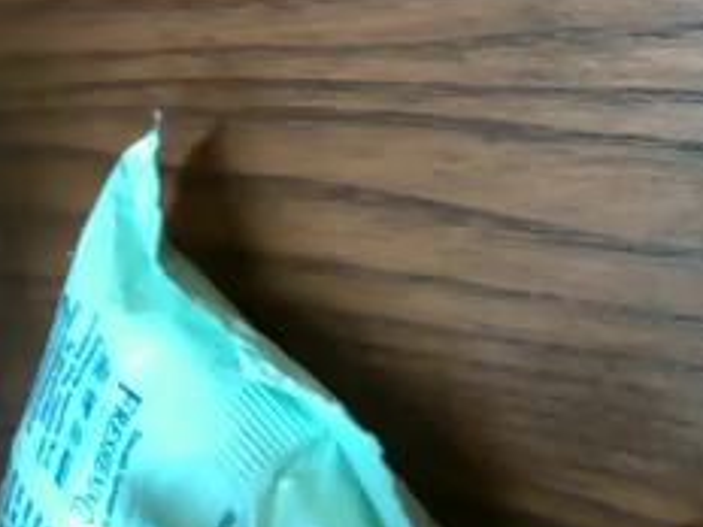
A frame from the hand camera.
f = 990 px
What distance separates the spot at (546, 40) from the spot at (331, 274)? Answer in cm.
3.8 centimeters
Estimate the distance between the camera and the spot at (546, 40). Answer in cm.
10.2 centimeters
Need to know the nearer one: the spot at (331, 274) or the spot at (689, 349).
The spot at (689, 349)
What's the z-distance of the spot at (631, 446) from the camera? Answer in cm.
10.3 centimeters
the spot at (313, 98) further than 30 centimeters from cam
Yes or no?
No
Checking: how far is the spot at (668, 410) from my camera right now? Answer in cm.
10.1 centimeters
